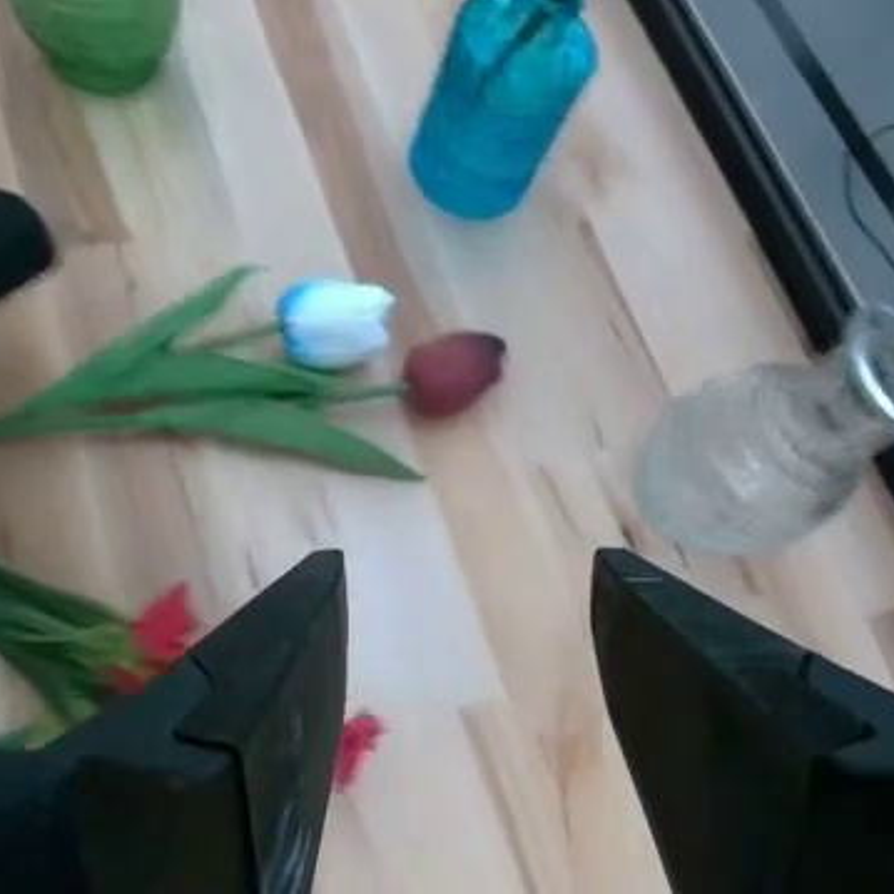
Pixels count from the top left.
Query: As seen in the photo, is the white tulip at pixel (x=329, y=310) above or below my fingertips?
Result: above
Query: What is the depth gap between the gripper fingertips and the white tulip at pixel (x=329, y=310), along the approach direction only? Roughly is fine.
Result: 22 cm
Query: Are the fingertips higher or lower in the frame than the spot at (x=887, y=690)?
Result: higher
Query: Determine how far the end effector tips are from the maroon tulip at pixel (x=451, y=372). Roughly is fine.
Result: 23 cm
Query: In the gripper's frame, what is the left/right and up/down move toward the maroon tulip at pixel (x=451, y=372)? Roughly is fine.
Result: 1 cm right; 3 cm down
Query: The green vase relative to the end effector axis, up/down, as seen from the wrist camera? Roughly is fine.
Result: 10 cm up
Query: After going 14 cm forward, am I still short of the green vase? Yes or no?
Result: yes
